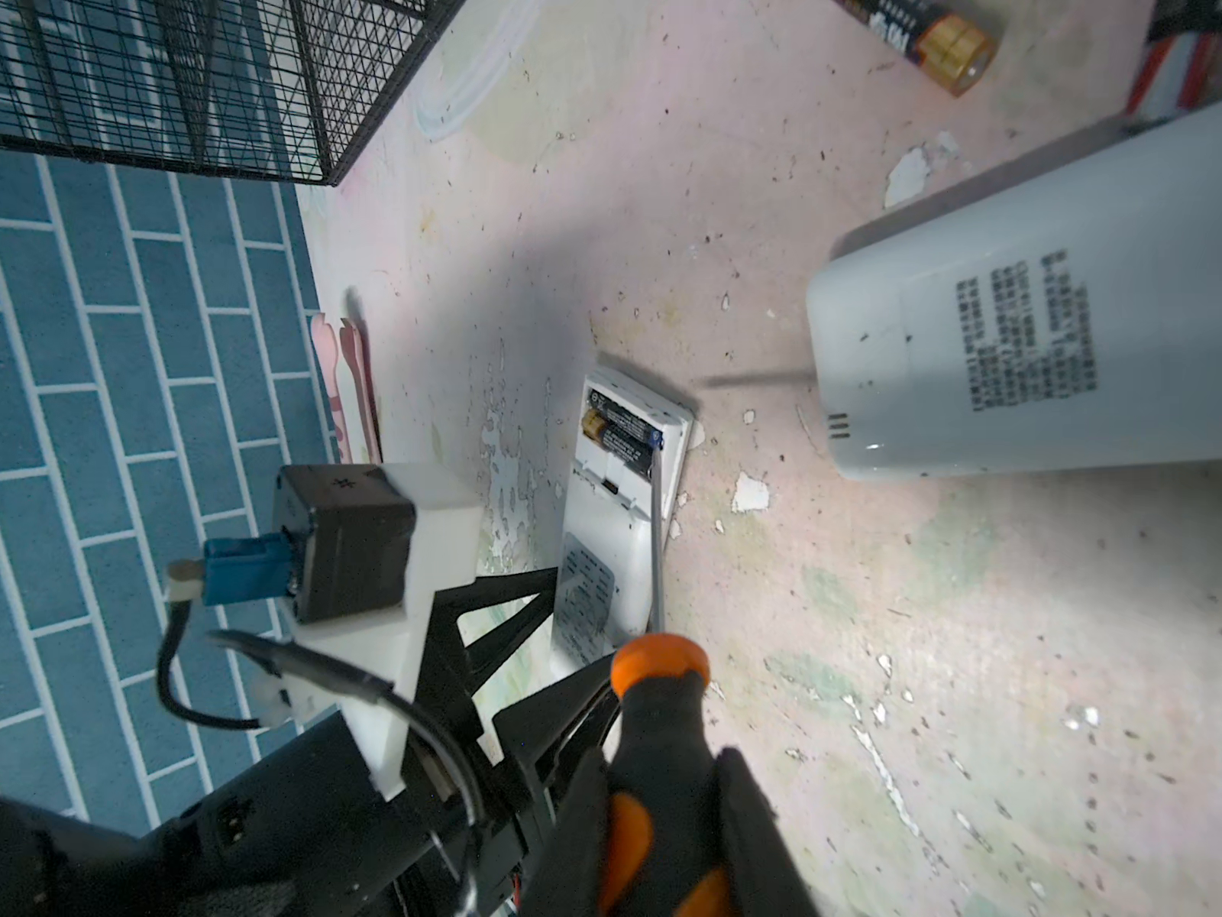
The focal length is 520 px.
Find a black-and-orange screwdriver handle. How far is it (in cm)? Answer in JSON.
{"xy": [662, 848], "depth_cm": 7.1}
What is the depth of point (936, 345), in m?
0.11
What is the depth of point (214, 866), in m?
0.14
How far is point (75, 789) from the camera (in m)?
0.46
